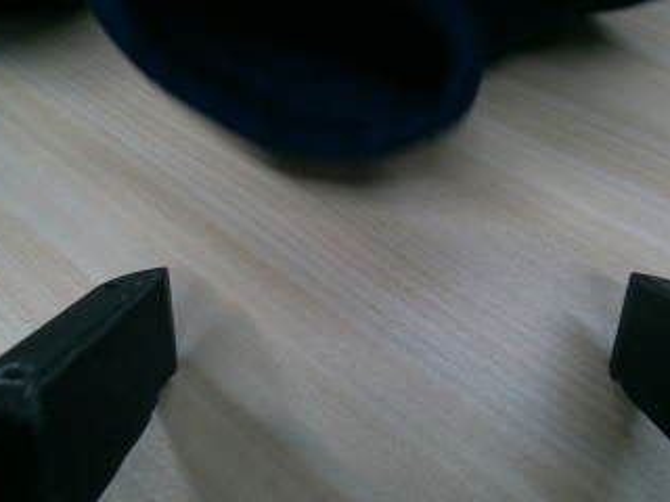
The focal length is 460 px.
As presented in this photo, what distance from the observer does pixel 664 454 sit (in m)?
0.089

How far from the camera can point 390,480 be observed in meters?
0.089

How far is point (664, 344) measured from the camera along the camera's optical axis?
0.070 m

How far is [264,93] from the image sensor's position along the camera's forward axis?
124 millimetres

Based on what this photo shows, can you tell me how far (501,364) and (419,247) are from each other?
0.033 metres

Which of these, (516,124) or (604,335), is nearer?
(604,335)

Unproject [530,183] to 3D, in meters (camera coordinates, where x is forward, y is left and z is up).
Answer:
(0.119, -0.052, 0.018)

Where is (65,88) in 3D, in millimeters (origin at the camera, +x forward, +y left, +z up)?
(138, 81, 49)

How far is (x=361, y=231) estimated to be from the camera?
0.373 feet

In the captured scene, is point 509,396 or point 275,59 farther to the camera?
point 275,59

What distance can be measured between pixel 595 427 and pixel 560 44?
0.376ft

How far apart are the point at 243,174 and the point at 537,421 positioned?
91 mm

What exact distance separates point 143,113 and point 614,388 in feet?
0.458

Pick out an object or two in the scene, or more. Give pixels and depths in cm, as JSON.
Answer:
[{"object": "worktop", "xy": [344, 304], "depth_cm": 10.5}]

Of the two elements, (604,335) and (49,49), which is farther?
(49,49)

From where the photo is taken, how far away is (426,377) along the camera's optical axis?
3.84 inches

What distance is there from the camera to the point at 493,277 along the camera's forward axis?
0.107 metres

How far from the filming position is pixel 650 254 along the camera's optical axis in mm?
108
